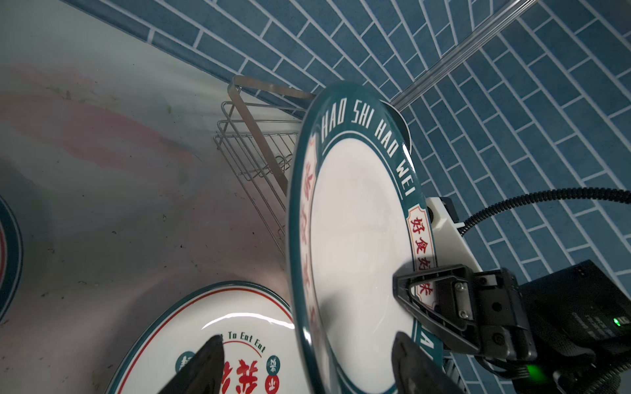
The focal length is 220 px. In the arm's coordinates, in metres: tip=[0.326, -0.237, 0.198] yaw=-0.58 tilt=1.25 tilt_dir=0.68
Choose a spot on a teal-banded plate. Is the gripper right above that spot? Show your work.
Teal-banded plate: pixel (358, 219)
Spot straight below the gripper: (169, 374)
Gap right in the picture ≈ 0.039 m
Gap up in the picture ≈ 0.075 m
Picture right, in the arm's axes = (cos(yaw), sin(yaw)) = (cos(-0.58), sin(-0.58)) = (0.836, -0.548)
Picture up, in the arm's axes = (-sin(yaw), cos(yaw)) = (0.548, 0.836)
Move = gap right × picture right + gap up × picture up = 0.039 × (0.836, -0.548) + 0.075 × (0.548, 0.836) = (0.074, 0.041) m
Goal = tip + move = (0.326, -0.237) + (0.074, 0.041) = (0.400, -0.196) m
Length of the move = √(0.074² + 0.041²) = 0.085 m
Lined up (within 0.02 m)? 0.085 ≥ 0.02, so no
